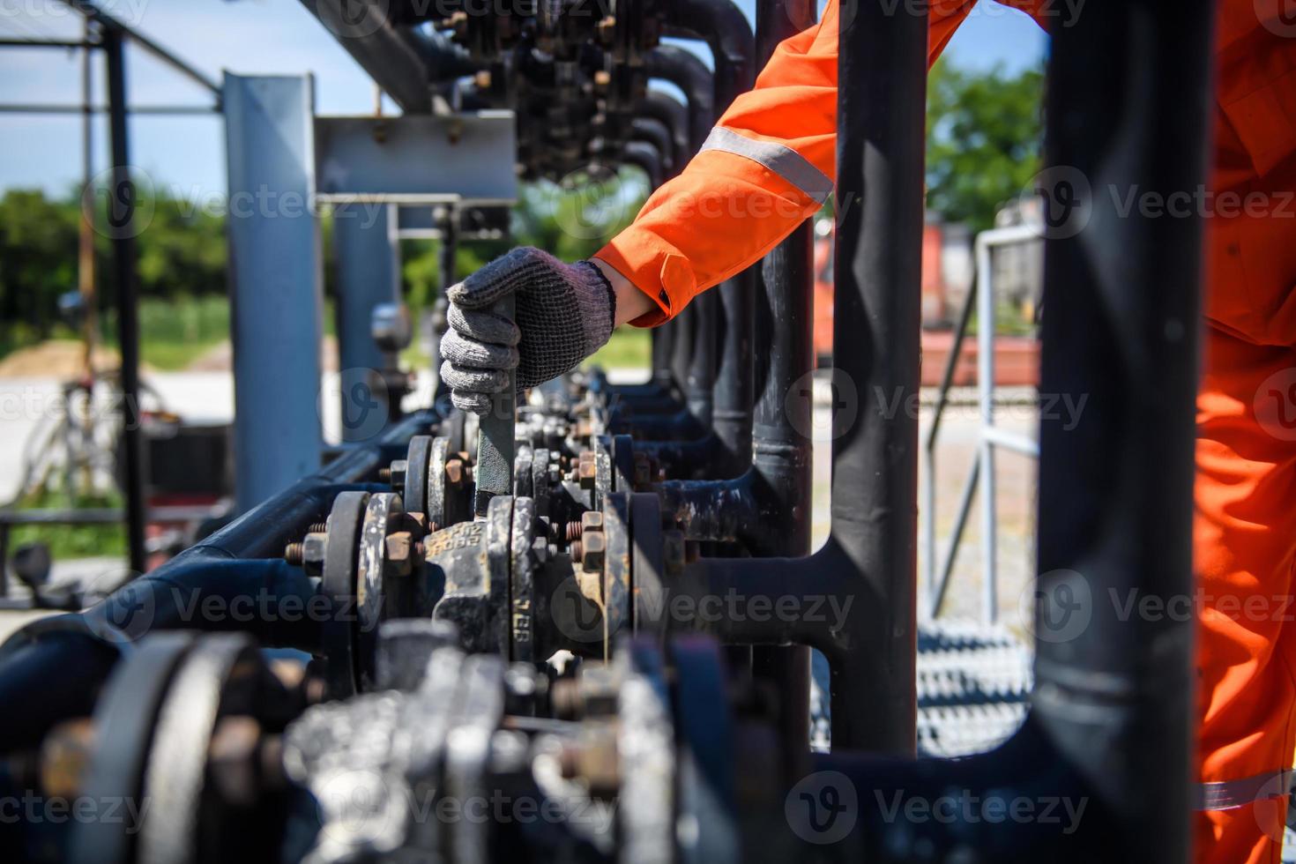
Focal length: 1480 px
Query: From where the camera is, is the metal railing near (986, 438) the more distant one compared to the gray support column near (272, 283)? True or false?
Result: True.
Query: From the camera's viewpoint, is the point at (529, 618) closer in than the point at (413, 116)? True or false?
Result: True.
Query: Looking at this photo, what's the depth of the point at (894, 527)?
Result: The point at (894, 527) sits about 1.56 meters away.
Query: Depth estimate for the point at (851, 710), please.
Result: About 1.57 meters.
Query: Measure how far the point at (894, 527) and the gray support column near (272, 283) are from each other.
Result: 1.70 meters
